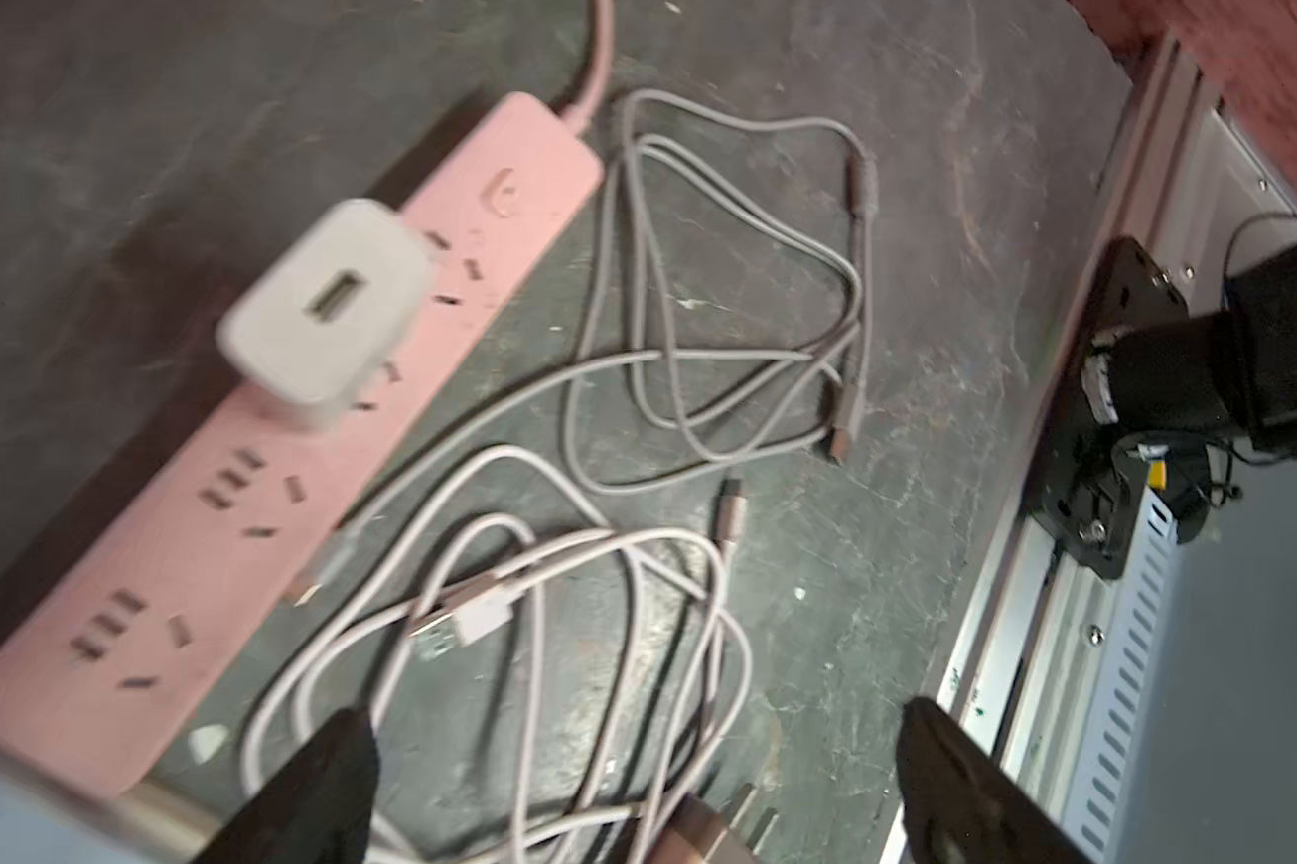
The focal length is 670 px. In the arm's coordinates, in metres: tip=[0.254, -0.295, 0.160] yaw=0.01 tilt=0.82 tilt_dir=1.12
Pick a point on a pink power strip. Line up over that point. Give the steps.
Pink power strip: pixel (81, 698)
Spot straight below the gripper: (452, 627)
Error right in the picture: about -0.092 m
Error up in the picture: about -0.010 m
Picture right, in the arm's axes = (cos(yaw), sin(yaw)) = (cos(0.01), sin(0.01)) = (1.000, 0.010)
Picture up, in the arm's axes = (-sin(yaw), cos(yaw)) = (-0.010, 1.000)
Move = error right * picture right + error up * picture up = -0.092 * (1.000, 0.010) + (-0.010) * (-0.010, 1.000) = (-0.092, -0.011) m
Goal = tip + move = (0.254, -0.295) + (-0.092, -0.011) = (0.162, -0.306) m
Length of the move = sqrt((-0.092)^2 + (-0.011)^2) = 0.093 m
Lined up before the move (within 0.02 m)? 0.093 >= 0.02, so no
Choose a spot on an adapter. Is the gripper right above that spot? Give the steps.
Adapter: pixel (320, 318)
Spot straight below the gripper: (452, 627)
Error right in the picture: about -0.047 m
Error up in the picture: about 0.070 m
Picture right, in the arm's axes = (cos(yaw), sin(yaw)) = (cos(0.01), sin(0.01)) = (1.000, 0.010)
Picture up, in the arm's axes = (-sin(yaw), cos(yaw)) = (-0.010, 1.000)
Move = error right * picture right + error up * picture up = -0.047 * (1.000, 0.010) + 0.070 * (-0.010, 1.000) = (-0.048, 0.070) m
Goal = tip + move = (0.254, -0.295) + (-0.048, 0.070) = (0.206, -0.225) m
Length of the move = sqrt((-0.048)^2 + 0.070^2) = 0.085 m
Lined up (within 0.02 m)? 0.085 >= 0.02, so no
